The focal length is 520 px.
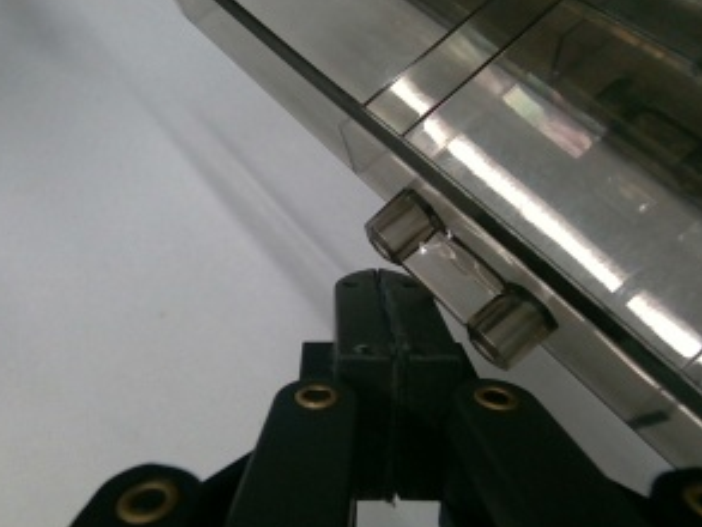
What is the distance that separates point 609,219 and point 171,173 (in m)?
0.13

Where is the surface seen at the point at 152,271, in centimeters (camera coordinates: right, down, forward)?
(-5.9, 0.3, 15.2)

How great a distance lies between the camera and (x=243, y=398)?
0.433 feet

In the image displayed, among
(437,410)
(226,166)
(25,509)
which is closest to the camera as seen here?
(437,410)

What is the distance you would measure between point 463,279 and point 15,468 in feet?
0.43

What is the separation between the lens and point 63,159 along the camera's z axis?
0.583ft

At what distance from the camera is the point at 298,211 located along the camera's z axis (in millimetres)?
153

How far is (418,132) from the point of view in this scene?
0.16 metres

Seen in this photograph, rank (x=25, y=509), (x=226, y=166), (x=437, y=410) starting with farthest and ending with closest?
(x=226, y=166) → (x=25, y=509) → (x=437, y=410)

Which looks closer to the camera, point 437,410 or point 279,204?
point 437,410

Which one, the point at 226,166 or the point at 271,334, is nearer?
the point at 271,334

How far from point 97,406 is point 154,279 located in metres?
0.04

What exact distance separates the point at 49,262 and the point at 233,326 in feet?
0.23

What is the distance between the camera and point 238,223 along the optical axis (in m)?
0.15

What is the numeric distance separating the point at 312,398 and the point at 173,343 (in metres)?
0.08

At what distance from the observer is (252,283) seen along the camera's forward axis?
145 millimetres

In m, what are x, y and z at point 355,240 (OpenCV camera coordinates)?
(0.001, -0.006, 0.146)

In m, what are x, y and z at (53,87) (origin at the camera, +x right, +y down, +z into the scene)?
(-0.114, -0.068, 0.194)

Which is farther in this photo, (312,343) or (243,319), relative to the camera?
(243,319)

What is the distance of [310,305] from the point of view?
0.14m

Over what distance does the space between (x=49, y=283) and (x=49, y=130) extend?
0.06m

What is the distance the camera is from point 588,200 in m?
0.14

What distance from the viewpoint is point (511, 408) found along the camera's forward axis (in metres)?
0.07
